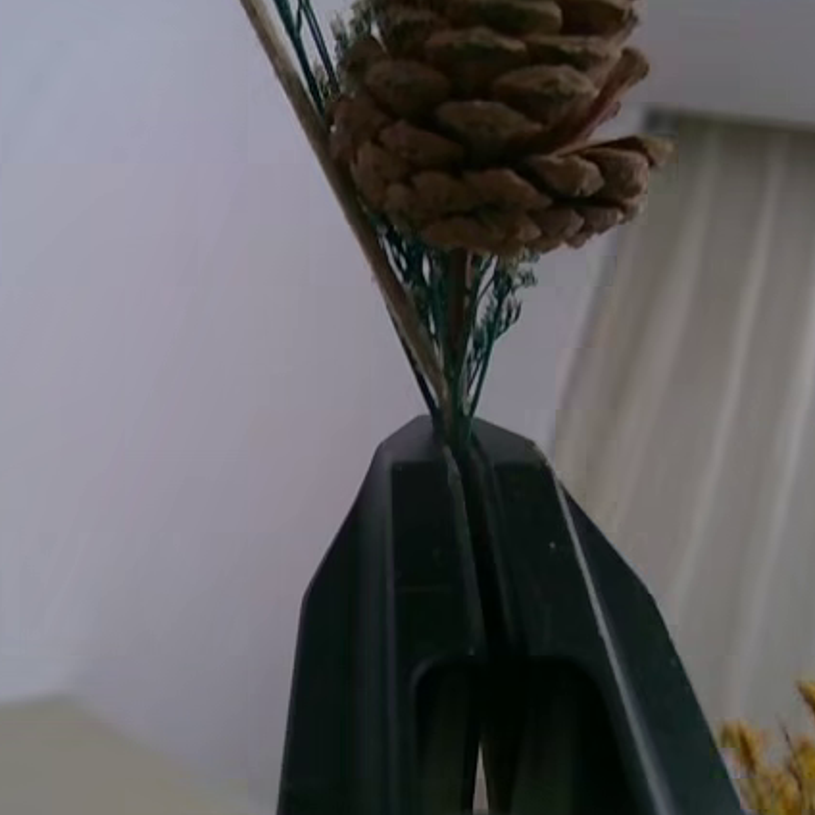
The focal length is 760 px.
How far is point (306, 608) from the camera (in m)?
0.067
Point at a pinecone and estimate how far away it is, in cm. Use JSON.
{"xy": [483, 81], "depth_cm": 8.6}
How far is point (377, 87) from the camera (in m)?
0.090
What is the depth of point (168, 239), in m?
0.794
